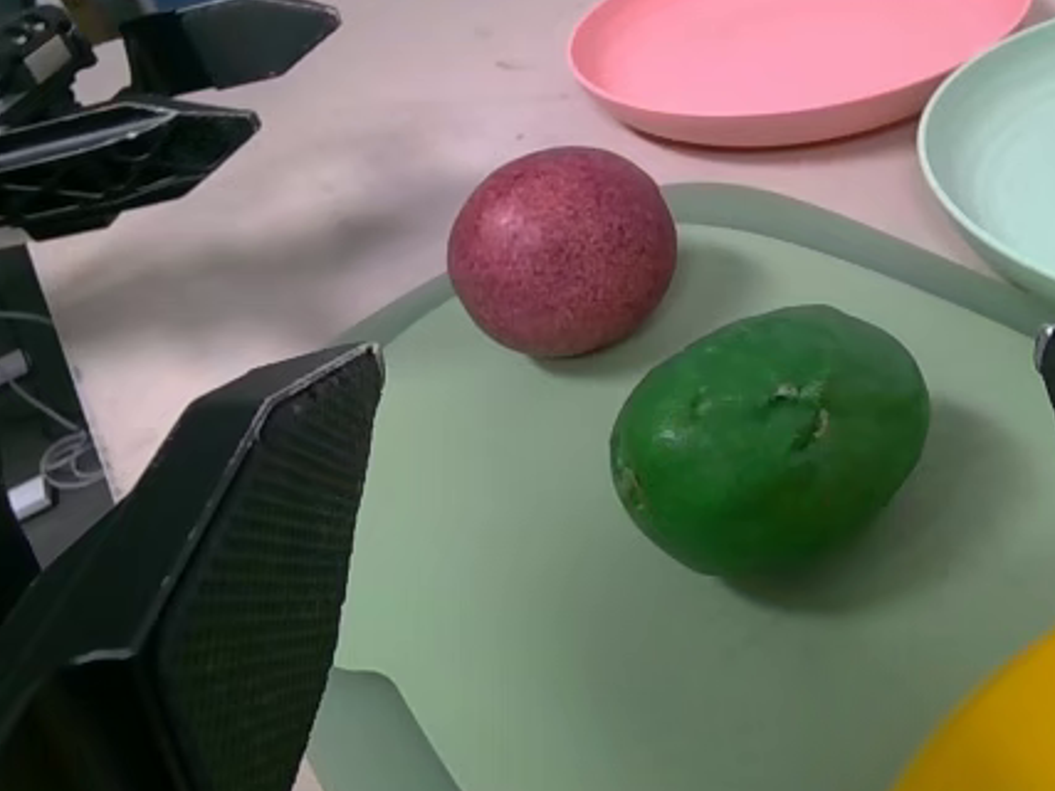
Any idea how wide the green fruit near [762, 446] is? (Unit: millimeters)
66 millimeters
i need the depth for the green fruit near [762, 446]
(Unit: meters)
0.187 meters
